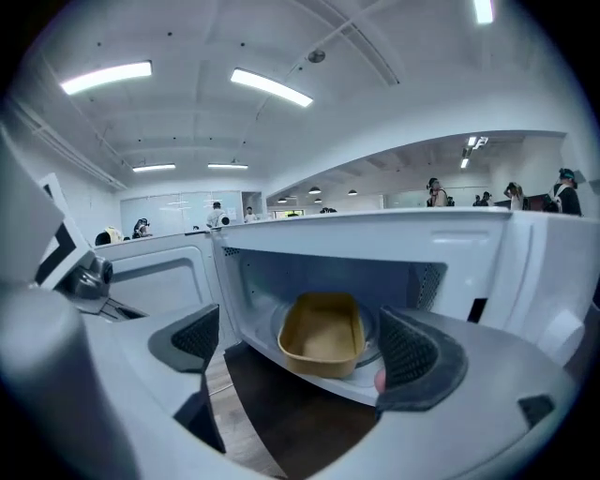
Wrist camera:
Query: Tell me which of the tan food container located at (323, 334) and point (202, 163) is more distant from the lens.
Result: Point (202, 163) is farther.
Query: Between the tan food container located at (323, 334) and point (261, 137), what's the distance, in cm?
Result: About 475.4 centimeters, straight-line.
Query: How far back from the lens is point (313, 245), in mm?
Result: 117 millimeters from the camera.
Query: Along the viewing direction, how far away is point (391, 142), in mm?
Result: 1922 millimeters, roughly.
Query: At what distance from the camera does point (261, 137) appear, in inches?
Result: The depth is 142.1 inches.
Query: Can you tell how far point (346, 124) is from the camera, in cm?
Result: Roughly 245.2 centimeters from the viewpoint.
